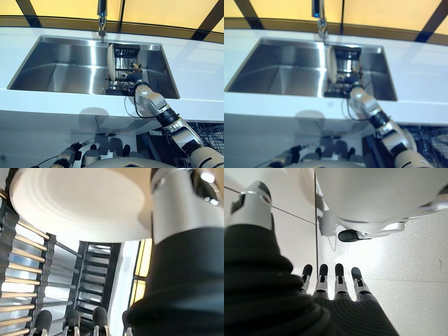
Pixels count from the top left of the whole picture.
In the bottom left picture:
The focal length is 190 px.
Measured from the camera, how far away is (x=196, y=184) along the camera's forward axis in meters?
0.08

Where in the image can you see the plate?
[80,197]

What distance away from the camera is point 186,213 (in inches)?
2.82

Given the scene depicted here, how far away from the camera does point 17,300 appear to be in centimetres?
20.1

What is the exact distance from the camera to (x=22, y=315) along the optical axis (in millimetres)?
211

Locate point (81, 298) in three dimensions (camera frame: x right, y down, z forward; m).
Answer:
(-0.057, 0.087, 0.337)

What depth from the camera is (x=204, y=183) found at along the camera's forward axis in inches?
3.06

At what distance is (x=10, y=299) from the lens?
7.51 inches

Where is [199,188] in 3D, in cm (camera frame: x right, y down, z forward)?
(3.1, -2.3, 7.6)

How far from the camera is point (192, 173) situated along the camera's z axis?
81mm

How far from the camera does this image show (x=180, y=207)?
0.07 m
